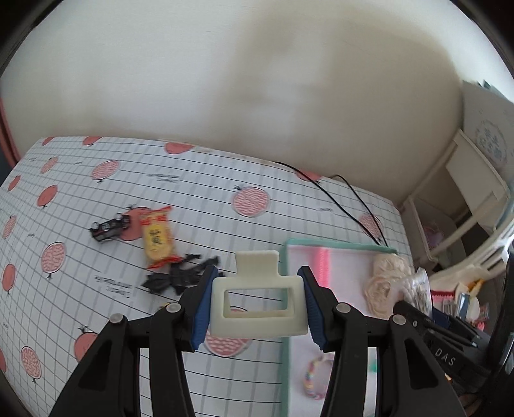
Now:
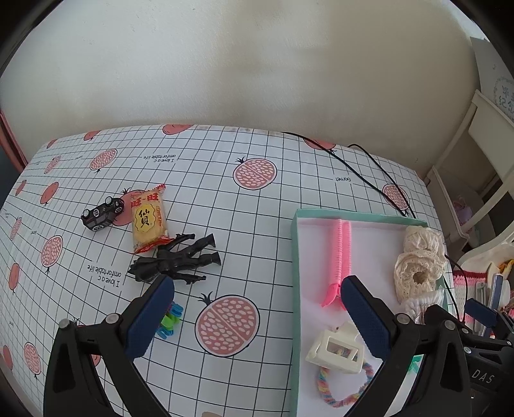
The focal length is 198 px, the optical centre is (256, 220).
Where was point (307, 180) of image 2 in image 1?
[295, 210]
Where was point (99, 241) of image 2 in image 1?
[107, 253]
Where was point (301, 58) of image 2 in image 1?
[301, 94]
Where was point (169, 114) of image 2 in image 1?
[169, 131]
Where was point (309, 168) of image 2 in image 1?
[297, 199]
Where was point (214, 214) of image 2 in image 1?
[216, 237]
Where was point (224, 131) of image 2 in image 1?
[222, 156]
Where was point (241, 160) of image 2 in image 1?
[239, 188]
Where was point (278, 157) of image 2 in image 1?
[271, 187]
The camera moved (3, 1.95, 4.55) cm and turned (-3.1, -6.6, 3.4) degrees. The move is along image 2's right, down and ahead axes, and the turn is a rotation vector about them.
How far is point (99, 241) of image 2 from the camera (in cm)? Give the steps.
Same point in image 1: (107, 253)
Lens distortion: too large to triangulate
Depth by eye ≈ 21.9 cm
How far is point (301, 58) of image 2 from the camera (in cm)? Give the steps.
Same point in image 1: (301, 94)
Lens distortion: too large to triangulate
Depth by eye ≈ 27.5 cm
